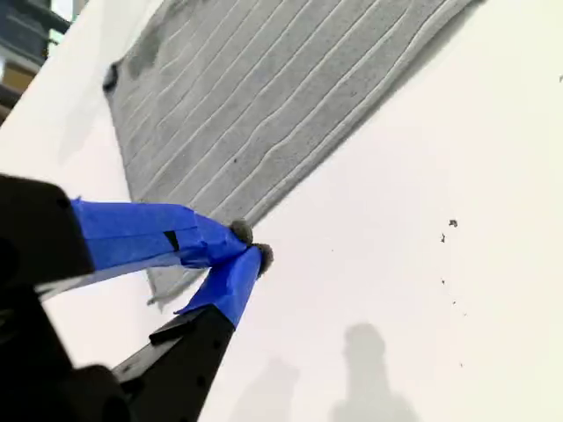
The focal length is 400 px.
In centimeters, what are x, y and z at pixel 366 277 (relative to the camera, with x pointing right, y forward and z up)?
(4.3, 21.0, -3.5)

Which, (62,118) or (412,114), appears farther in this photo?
(62,118)

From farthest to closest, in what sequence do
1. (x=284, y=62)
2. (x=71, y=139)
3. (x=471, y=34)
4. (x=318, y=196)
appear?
(x=71, y=139) > (x=284, y=62) > (x=318, y=196) > (x=471, y=34)

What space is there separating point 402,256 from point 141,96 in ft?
1.100

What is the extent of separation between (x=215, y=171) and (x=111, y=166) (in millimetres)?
179

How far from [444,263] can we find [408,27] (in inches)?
5.12

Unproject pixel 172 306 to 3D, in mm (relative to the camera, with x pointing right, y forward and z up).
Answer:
(-85, 302, -73)

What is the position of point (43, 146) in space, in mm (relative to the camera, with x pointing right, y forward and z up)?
(-351, 582, 93)

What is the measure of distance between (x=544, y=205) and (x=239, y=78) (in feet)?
0.761

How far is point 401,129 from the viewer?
0.215 m

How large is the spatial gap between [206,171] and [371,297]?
17.2 centimetres

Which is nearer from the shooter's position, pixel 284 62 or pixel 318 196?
pixel 318 196

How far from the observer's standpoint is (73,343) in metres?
0.384

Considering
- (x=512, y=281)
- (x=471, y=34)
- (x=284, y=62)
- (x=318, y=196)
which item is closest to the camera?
(x=512, y=281)

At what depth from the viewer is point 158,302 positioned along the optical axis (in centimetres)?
31.3

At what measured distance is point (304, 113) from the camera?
0.261 metres

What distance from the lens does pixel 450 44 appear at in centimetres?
20.5

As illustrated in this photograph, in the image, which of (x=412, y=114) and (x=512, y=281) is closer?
(x=512, y=281)

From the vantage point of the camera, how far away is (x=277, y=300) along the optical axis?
24.4 centimetres

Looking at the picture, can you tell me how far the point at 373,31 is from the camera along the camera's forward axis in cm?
23.6

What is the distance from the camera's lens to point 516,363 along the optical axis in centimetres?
16.0

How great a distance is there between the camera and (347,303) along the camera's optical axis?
0.213 m

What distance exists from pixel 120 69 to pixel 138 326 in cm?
30.8
